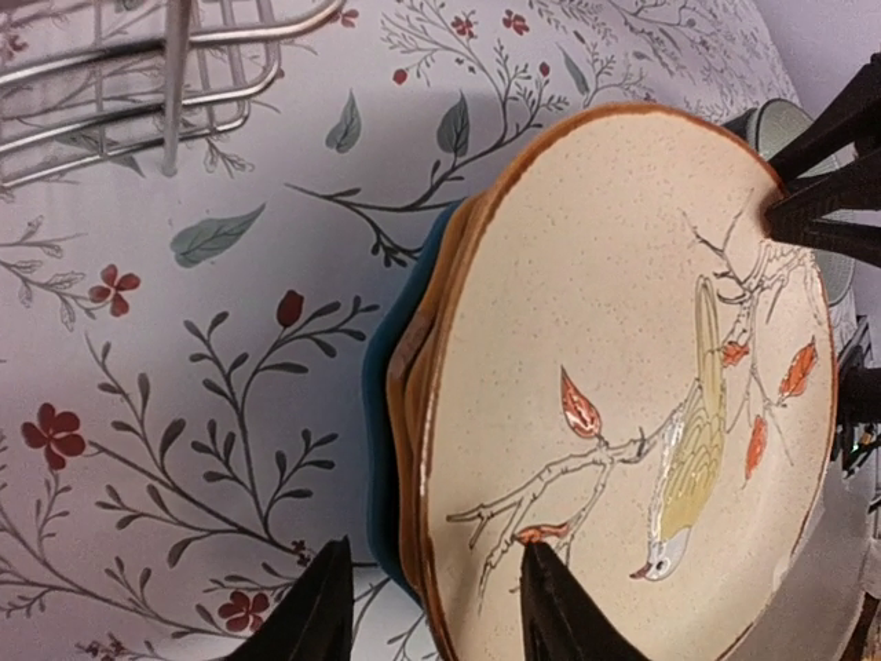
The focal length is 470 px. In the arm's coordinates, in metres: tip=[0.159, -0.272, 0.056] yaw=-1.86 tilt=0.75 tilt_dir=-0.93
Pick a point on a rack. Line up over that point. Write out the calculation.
Rack: pixel (163, 75)
Spot straight below the gripper: (437, 561)
Gap right in the picture: about -0.073 m
Gap up in the picture: about 0.138 m
Picture right, in the arm's axes = (cos(yaw), sin(yaw)) = (cos(-1.86), sin(-1.86)) = (-0.285, -0.958)
Picture up, in the arm's axes = (-sin(yaw), cos(yaw)) = (0.958, -0.285)
Move = gap right * picture right + gap up * picture up = -0.073 * (-0.285, -0.958) + 0.138 * (0.958, -0.285) = (0.153, 0.031) m
New position = tip + move = (0.159, -0.272) + (0.153, 0.031) = (0.312, -0.241) m
Length of the move = sqrt(0.153^2 + 0.031^2) = 0.156 m
Lined up to begin with (within 0.02 m)? 0.156 >= 0.02, so no
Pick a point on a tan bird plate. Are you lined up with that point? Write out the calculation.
Tan bird plate: pixel (631, 398)
Spot straight below the gripper: (437, 561)
Gap right in the picture: about 0.062 m
Gap up in the picture: about 0.034 m
Picture right, in the arm's axes = (cos(yaw), sin(yaw)) = (cos(-1.86), sin(-1.86)) = (-0.285, -0.958)
Picture up, in the arm's axes = (-sin(yaw), cos(yaw)) = (0.958, -0.285)
Move = gap right * picture right + gap up * picture up = 0.062 * (-0.285, -0.958) + 0.034 * (0.958, -0.285) = (0.015, -0.069) m
New position = tip + move = (0.159, -0.272) + (0.015, -0.069) = (0.174, -0.341) m
Length of the move = sqrt(0.015^2 + (-0.069)^2) = 0.071 m
Lined up (within 0.02 m)? 0.071 >= 0.02, so no
